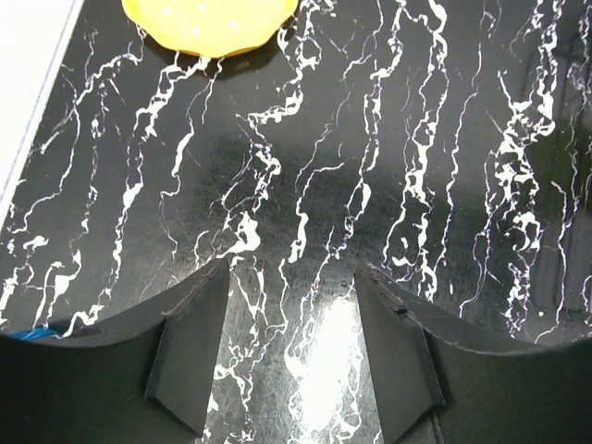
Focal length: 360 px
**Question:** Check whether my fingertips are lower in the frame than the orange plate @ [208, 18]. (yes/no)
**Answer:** Yes.

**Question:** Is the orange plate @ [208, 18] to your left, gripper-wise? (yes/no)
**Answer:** yes

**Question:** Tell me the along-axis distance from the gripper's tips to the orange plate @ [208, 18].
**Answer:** 0.333 m from the fingertips.

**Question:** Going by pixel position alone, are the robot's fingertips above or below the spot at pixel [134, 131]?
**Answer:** In the camera image, the robot's fingertips are below the spot at pixel [134, 131].

